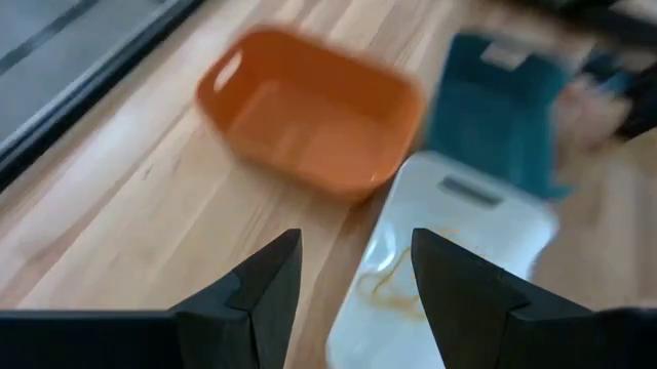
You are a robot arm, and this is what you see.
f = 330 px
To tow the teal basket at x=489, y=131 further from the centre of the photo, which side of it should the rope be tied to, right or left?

right

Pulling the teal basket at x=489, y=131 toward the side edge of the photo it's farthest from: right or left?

left

